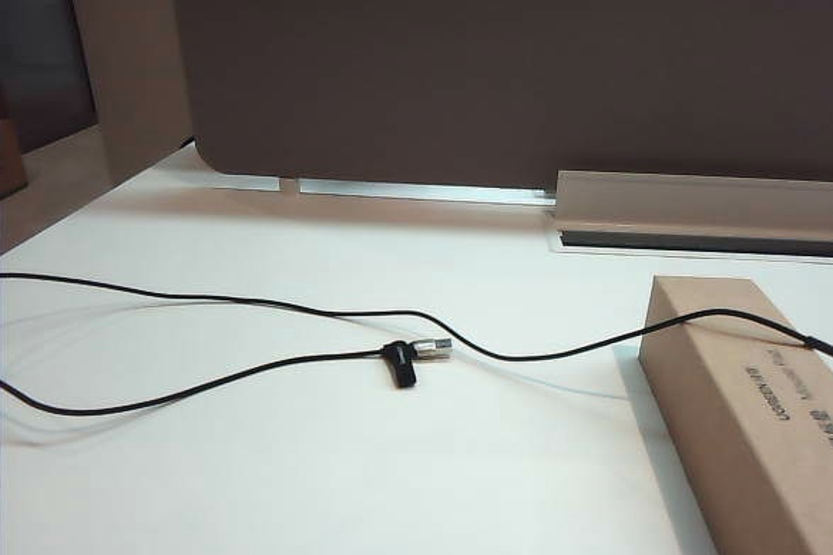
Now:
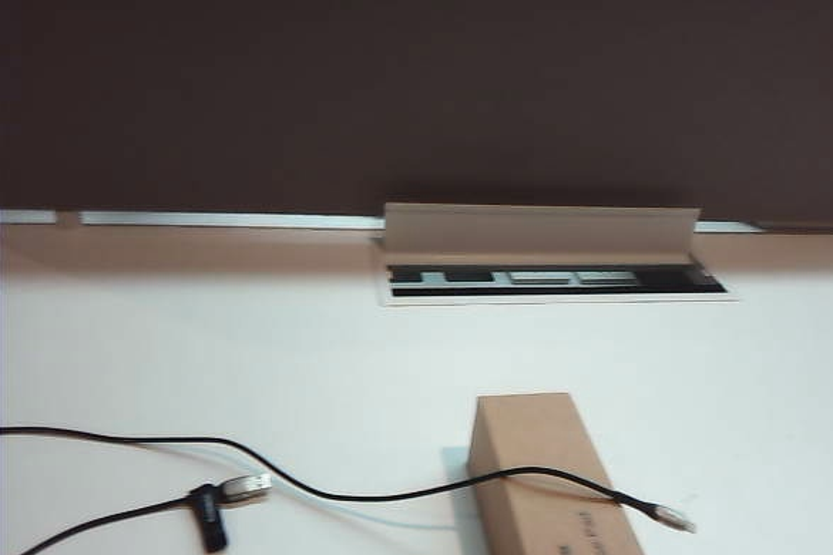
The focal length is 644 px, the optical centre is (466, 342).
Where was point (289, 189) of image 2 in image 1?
[473, 161]
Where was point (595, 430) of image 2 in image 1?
hidden
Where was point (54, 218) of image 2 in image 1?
[278, 186]
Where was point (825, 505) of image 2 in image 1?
out of view
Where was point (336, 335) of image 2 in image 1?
[511, 267]
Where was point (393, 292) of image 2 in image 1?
[564, 243]
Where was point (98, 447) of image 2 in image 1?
[308, 317]
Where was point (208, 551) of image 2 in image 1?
[398, 386]
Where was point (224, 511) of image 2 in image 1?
[413, 362]
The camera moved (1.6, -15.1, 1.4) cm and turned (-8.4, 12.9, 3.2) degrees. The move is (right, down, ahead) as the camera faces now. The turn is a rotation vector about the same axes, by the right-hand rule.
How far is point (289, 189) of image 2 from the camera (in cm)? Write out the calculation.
In image 1: (473, 161)
Lens distortion: small
Without the rotation = (473, 161) rotated by (8.4, -12.9, -3.2) degrees = (308, 51)
Shift in y = 51 - 189 = -138 px
Pixels from centre = 51 - 342 = -291 px
Depth = (focal length · move down - pixels from centre · move ahead) / shift = (644 · (-15.1) - (-291) · 1.4) / (-138) = (-9724.4 - (-407.4)) / (-138) = -9317 / (-138) = 67.5 cm
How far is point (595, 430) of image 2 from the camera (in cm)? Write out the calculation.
In image 1: hidden, so can't triangulate
Depth by eye ≈ 51.5 cm
